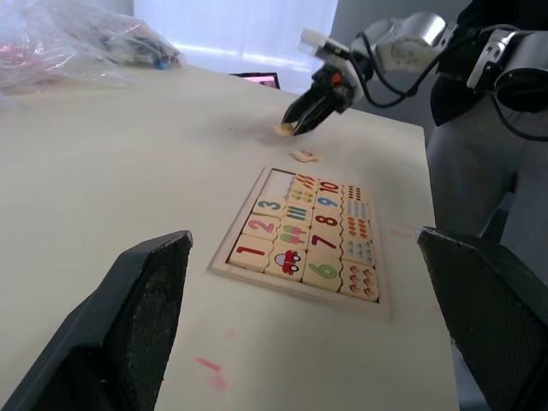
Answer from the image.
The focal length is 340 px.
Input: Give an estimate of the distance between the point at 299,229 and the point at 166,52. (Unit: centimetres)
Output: about 65.3 centimetres
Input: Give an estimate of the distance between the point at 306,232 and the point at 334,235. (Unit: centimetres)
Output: about 2.5 centimetres
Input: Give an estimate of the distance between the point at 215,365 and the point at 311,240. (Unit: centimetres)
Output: about 13.8 centimetres
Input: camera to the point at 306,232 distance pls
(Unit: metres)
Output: about 0.290 metres
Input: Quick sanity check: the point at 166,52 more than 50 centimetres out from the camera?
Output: yes
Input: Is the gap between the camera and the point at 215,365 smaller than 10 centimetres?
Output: no
